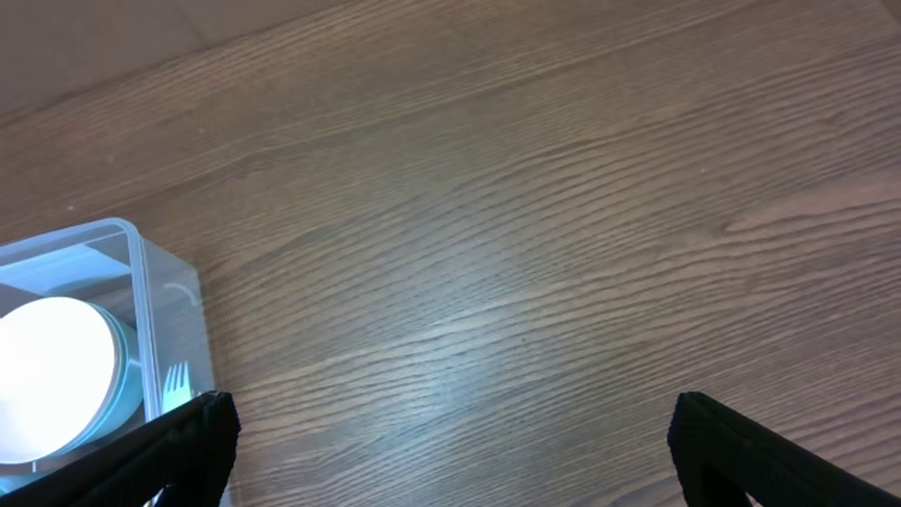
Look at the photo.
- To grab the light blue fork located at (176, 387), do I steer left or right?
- left
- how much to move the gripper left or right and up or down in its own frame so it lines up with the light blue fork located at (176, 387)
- left: 19.8 centimetres; down: 15.7 centimetres
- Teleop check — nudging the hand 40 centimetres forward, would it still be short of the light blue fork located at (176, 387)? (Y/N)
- N
